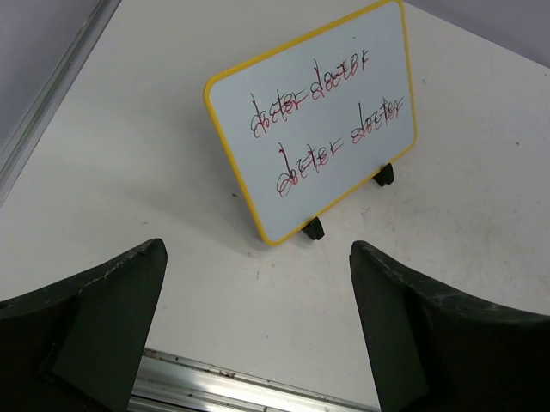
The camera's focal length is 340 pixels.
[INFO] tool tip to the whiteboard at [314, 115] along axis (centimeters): 25.6
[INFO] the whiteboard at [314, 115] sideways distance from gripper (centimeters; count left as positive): -5.7
